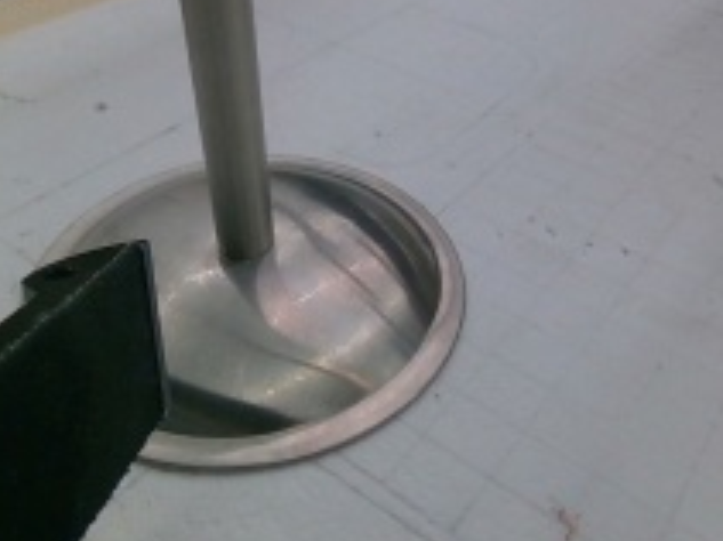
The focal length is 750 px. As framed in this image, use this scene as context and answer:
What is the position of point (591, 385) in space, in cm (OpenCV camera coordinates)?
(7.6, 3.8, 23.9)

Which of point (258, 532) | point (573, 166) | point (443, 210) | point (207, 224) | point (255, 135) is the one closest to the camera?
point (258, 532)

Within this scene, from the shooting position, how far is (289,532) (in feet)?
0.66

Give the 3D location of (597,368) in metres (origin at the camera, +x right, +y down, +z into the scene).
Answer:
(0.080, 0.033, 0.245)

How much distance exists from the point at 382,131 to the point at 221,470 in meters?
0.19

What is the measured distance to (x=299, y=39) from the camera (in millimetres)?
423

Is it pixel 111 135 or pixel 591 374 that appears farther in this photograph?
pixel 111 135

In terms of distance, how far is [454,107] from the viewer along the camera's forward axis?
37.3 centimetres

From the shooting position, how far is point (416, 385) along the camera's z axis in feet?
0.77

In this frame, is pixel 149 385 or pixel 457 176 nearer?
pixel 149 385

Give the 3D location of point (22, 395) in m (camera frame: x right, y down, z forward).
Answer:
(-0.030, 0.011, 0.071)

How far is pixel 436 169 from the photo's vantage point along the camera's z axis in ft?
1.08

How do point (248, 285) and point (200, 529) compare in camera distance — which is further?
point (248, 285)

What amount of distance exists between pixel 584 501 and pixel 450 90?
0.24 metres

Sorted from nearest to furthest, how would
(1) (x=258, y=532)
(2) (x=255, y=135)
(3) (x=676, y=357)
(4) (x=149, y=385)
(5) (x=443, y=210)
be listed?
(4) (x=149, y=385) → (1) (x=258, y=532) → (2) (x=255, y=135) → (3) (x=676, y=357) → (5) (x=443, y=210)

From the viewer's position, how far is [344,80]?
0.39m

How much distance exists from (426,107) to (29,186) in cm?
18.2

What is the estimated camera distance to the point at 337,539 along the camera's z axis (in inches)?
7.89

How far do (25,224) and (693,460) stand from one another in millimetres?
250

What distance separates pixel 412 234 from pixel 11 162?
172 millimetres

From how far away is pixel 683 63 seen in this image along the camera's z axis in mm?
422

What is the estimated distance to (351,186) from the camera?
310 millimetres

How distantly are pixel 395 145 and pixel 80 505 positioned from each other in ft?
0.92
